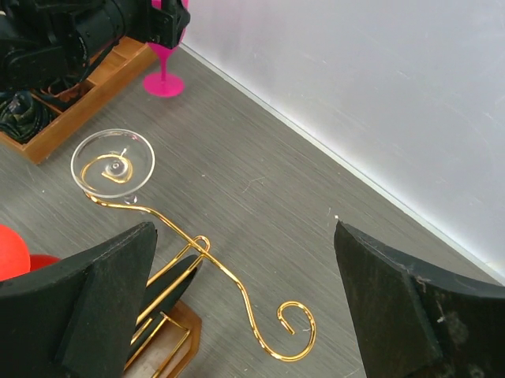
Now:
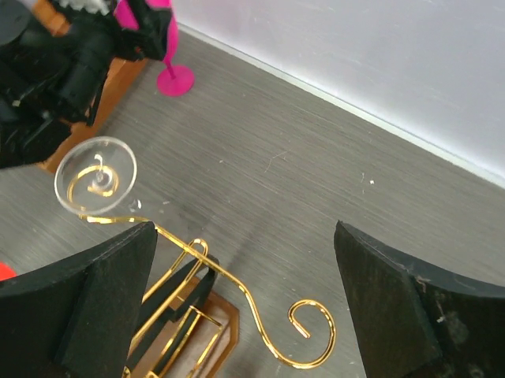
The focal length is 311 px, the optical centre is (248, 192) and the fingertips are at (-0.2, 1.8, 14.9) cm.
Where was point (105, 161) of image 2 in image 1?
[122, 151]
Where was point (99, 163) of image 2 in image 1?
[116, 152]
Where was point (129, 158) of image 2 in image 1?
[149, 153]
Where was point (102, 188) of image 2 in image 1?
[115, 175]
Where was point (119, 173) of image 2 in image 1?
[134, 165]
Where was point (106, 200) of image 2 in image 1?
[119, 186]
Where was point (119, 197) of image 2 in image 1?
[134, 187]
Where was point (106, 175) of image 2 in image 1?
[122, 164]
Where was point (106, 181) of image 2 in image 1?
[121, 170]
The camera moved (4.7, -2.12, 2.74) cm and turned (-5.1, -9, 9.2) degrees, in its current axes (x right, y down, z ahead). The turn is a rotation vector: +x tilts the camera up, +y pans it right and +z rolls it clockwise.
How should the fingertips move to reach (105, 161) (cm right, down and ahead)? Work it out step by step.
Same point in image 1: (122, 151)
Lens distortion: small
Without the rotation = (122, 151) rotated by (5.1, 9, -9.2) degrees = (168, 142)
Shift in x = 168 − 105 = 63 px
Pixels from centre = 168 − 248 = -80 px
Depth = (focal length × move right − pixels from centre × move ahead) / shift = (311 × 4.7 − (-80) × 2.74) / 63 = (1461.7 − (-219.2)) / 63 = 1680.9 / 63 = 26.7 cm
Right of the camera = (x − centre x) × depth / focal length = (105 − 248) × 26.7 / 311 = -12.3 cm
Down from the camera = (y − centre y) × depth / focal length = (161 − 192) × 26.7 / 311 = -2.7 cm
From the fingertips = (right, down, depth) − fingertips = (-12.3, -2.7, 26.7) − (-0.2, 1.8, 14.9) = (-12.1, -4.5, 11.8) cm
Between the fingers? no
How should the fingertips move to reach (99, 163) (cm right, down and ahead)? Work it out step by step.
Same point in image 1: (116, 152)
Lens distortion: small
Without the rotation = (116, 152) rotated by (5.1, 9, -9.2) degrees = (163, 144)
Shift in x = 163 − 99 = 64 px
Pixels from centre = 163 − 248 = -85 px
Depth = (focal length × move right − pixels from centre × move ahead) / shift = (311 × 4.7 − (-85) × 2.74) / 64 = (1461.7 − (-232.9)) / 64 = 1694.6 / 64 = 26.5 cm
Right of the camera = (x − centre x) × depth / focal length = (99 − 248) × 26.5 / 311 = -12.7 cm
Down from the camera = (y − centre y) × depth / focal length = (163 − 192) × 26.5 / 311 = -2.5 cm
From the fingertips = (right, down, depth) − fingertips = (-12.7, -2.5, 26.5) − (-0.2, 1.8, 14.9) = (-12.5, -4.3, 11.6) cm
Between the fingers? no
